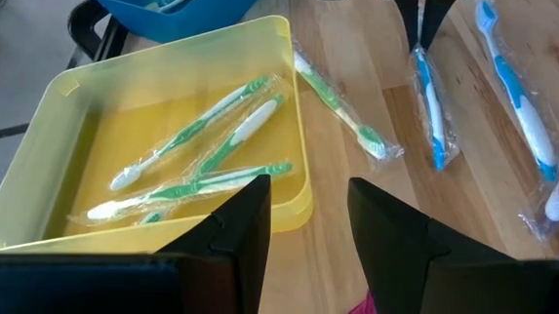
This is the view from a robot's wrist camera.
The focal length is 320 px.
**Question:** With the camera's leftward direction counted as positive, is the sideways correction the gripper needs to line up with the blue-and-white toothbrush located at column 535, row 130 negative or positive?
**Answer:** negative

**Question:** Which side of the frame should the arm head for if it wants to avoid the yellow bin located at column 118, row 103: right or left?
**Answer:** right

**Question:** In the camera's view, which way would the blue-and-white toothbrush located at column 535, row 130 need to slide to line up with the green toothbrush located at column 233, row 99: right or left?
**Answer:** left

